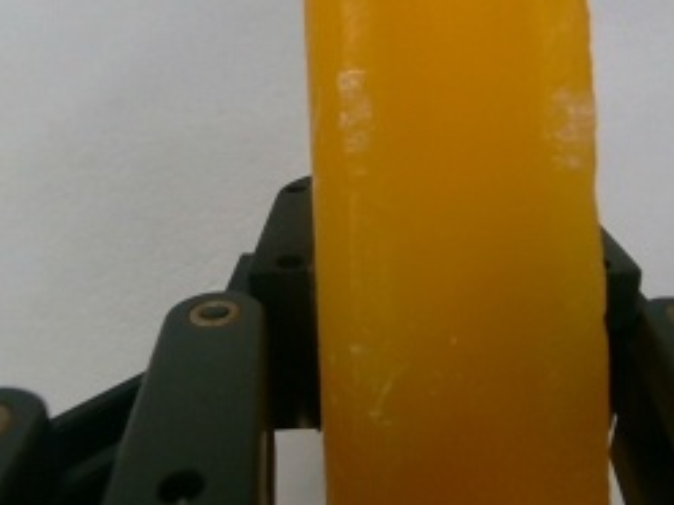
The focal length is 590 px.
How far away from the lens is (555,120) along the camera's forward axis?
71mm

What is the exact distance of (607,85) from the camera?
0.176 m

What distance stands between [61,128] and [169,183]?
39 mm

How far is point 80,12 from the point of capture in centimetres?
19.4

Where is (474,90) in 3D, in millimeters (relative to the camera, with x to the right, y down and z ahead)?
(17, -20, 70)

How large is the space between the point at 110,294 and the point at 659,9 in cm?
19.2

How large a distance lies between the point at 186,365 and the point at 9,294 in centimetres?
14.1

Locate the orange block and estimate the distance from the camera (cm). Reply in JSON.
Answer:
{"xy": [457, 251], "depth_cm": 7.1}

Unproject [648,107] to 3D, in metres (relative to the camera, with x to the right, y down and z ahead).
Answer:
(0.096, -0.045, 0.174)

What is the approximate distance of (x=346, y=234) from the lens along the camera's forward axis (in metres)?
0.073

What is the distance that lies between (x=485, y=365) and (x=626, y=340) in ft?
0.073

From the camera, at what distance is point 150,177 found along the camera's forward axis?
185 millimetres

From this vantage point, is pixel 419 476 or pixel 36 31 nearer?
pixel 419 476

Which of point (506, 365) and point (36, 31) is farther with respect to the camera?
point (36, 31)

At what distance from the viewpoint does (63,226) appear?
0.609 feet

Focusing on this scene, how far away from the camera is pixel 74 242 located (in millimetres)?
185

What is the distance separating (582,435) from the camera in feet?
0.233

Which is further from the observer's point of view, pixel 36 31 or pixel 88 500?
pixel 36 31
